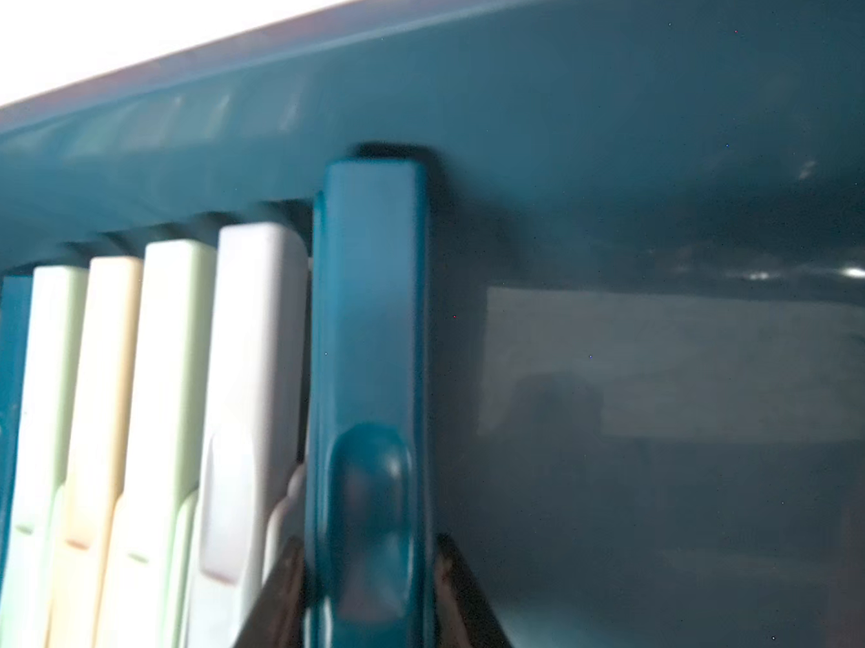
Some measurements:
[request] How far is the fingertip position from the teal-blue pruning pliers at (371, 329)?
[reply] 5.1 cm
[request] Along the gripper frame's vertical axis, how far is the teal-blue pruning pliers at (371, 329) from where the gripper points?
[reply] 5.0 cm up
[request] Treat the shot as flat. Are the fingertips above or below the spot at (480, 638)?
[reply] above
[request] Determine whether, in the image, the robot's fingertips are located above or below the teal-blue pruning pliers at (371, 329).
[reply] below
